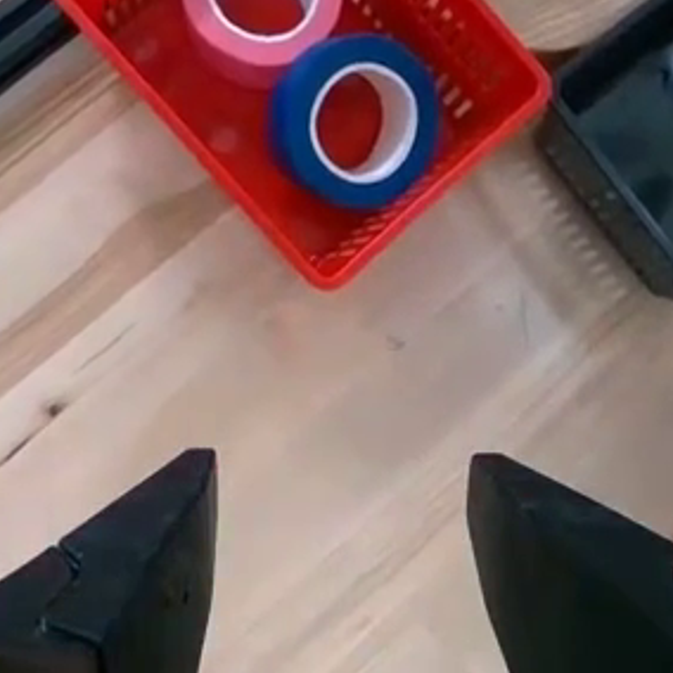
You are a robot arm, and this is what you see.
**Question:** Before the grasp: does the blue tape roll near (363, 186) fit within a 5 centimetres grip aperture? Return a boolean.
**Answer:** false

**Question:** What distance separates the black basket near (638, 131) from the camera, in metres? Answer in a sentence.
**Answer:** The range from the camera to the black basket near (638, 131) is 0.329 metres.

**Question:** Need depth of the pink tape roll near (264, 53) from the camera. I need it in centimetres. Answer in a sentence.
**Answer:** The estimated depth of the pink tape roll near (264, 53) from the camera is 29.4 centimetres.

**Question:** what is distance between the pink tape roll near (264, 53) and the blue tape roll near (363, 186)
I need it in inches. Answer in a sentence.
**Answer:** The straight-line distance between the pink tape roll near (264, 53) and the blue tape roll near (363, 186) is 2.5 inches.

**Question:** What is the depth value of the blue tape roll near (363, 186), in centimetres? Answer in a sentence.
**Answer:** The blue tape roll near (363, 186) sits 29.1 centimetres from the camera.

